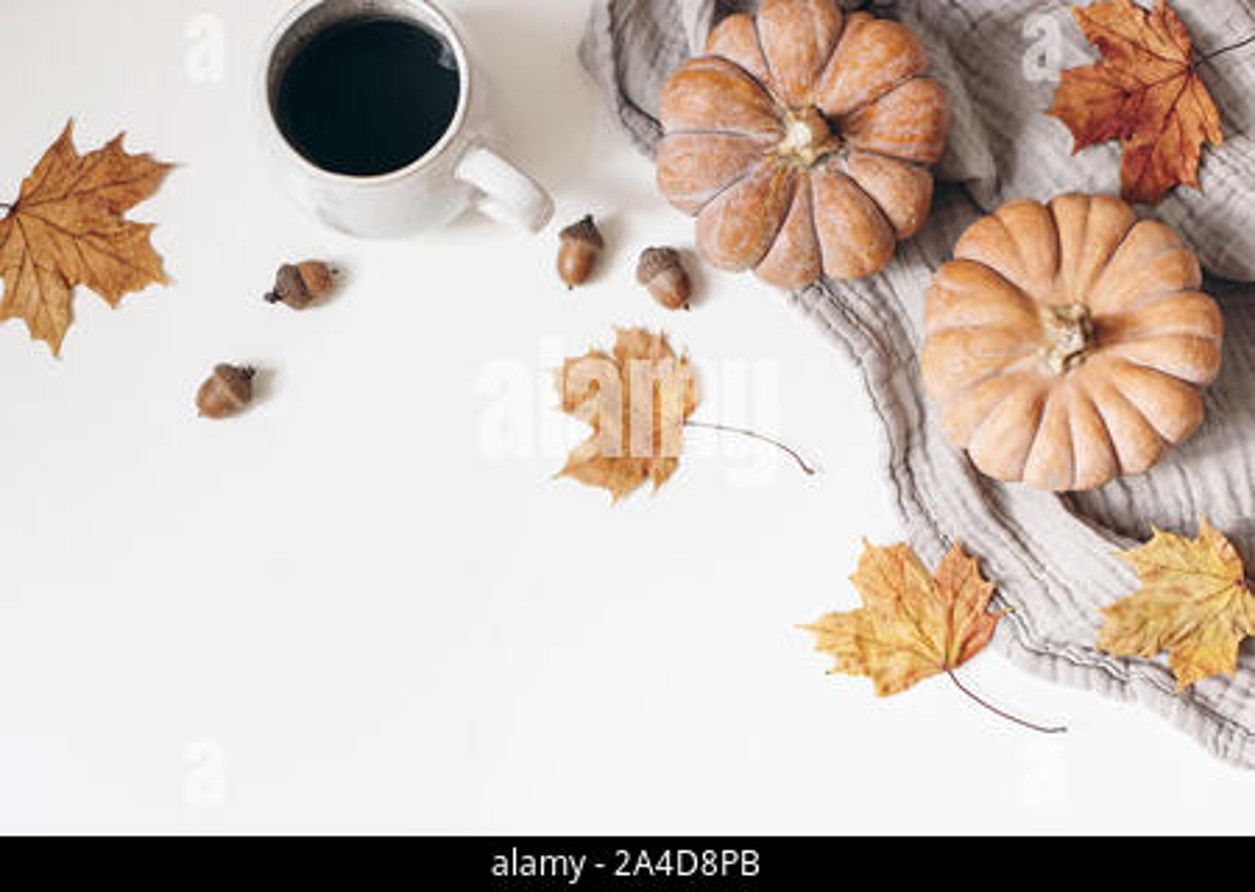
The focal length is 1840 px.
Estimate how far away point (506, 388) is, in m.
0.862
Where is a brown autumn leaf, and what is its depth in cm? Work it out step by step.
Location: (910, 620)
Opposite edges: (821, 650), (991, 589)
Size in pixels = sqrt((991 - 821)^2 + (650 - 589)^2) = 181 px
Real size ≈ 8.3 cm
Distance from the camera = focal length * real size / size in pixels = 1840 * 8.3 / 181 = 84.4 cm
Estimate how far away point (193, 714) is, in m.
0.865
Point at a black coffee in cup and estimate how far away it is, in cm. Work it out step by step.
Location: (369, 96)
Opposite edges: (277, 118), (455, 71)
Size in pixels = sqrt((455 - 277)^2 + (118 - 71)^2) = 184 px
Real size ≈ 7.9 cm
Distance from the camera = focal length * real size / size in pixels = 1840 * 7.9 / 184 = 79.0 cm
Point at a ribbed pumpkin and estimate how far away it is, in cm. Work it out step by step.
Location: (1069, 344)
Opposite edges: (941, 411), (1200, 274)
Size in pixels = sqrt((1200 - 941)^2 + (411 - 274)^2) = 293 px
Real size ≈ 12.2 cm
Distance from the camera = focal length * real size / size in pixels = 1840 * 12.2 / 293 = 76.6 cm
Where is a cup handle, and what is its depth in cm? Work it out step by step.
Location: (506, 190)
Opposite edges: (464, 157), (548, 224)
Size in pixels = sqrt((548 - 464)^2 + (224 - 157)^2) = 107 px
Real size ≈ 4.5 cm
Distance from the camera = focal length * real size / size in pixels = 1840 * 4.5 / 107 = 77.4 cm
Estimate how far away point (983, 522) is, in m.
0.832
